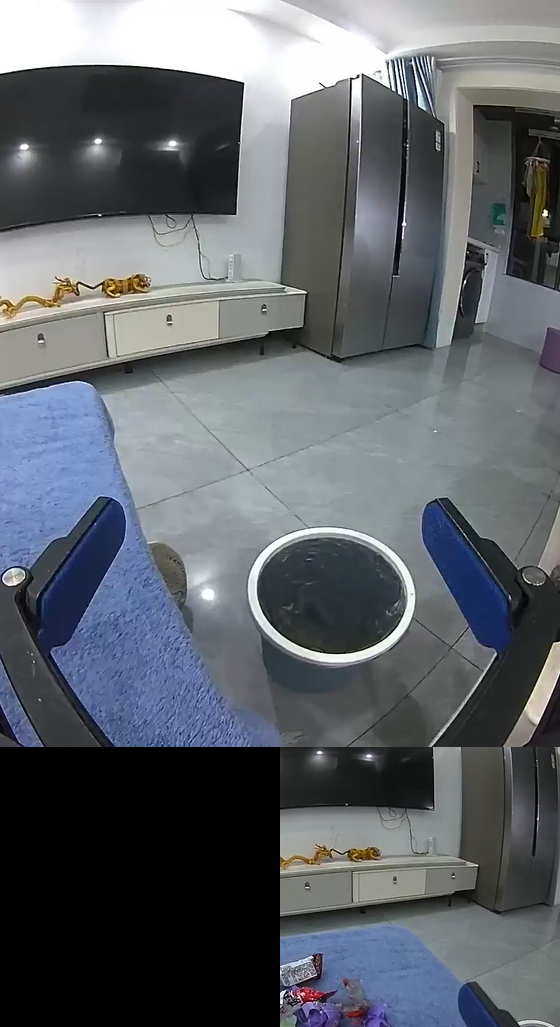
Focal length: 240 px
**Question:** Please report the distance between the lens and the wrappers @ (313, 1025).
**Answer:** The scene depth at the wrappers @ (313, 1025) is 0.25 m.

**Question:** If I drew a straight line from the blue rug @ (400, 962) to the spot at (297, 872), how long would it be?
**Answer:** Going straight from the blue rug @ (400, 962) to the spot at (297, 872) covers 1.19 m.

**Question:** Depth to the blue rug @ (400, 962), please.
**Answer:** The blue rug @ (400, 962) sits 0.45 m from the camera.

